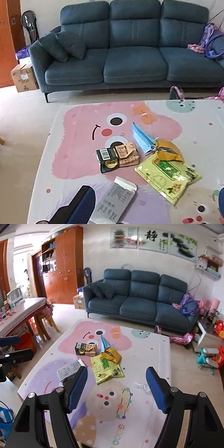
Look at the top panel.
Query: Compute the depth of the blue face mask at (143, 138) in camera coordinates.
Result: 504 millimetres, roughly.
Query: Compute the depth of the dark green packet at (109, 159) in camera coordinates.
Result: 445 millimetres, roughly.
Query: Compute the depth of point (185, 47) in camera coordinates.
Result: 1976 millimetres, roughly.
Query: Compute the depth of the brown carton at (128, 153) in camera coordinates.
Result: 463 millimetres, roughly.
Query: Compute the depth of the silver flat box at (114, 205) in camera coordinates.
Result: 373 millimetres, roughly.
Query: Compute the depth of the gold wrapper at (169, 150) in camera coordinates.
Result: 447 millimetres, roughly.
